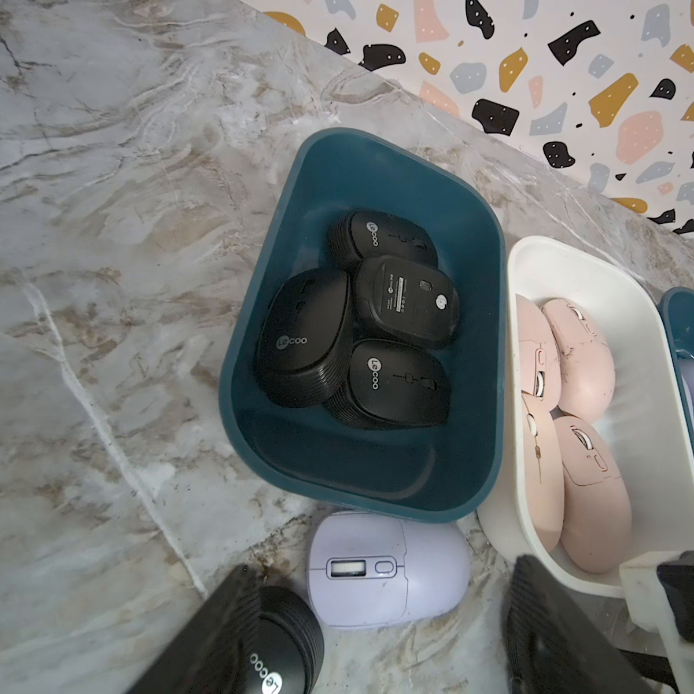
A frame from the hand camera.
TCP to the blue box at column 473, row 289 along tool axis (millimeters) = 243
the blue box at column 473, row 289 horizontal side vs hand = right
